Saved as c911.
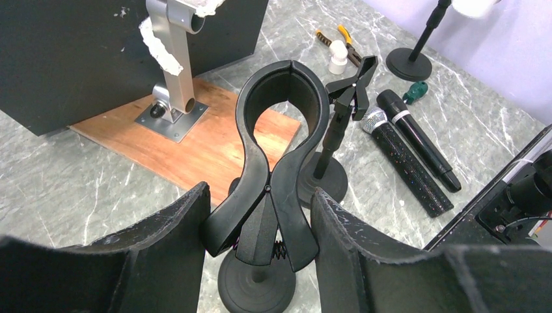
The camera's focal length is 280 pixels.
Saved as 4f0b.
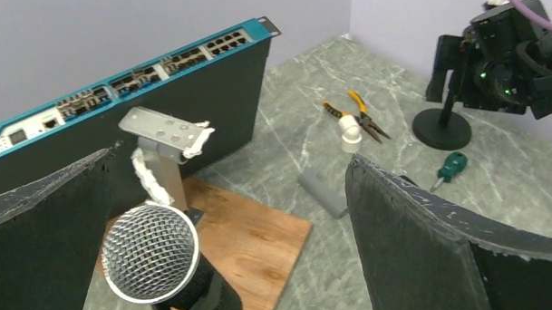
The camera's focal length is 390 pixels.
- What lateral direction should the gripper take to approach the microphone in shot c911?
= right
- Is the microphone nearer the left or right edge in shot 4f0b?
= left
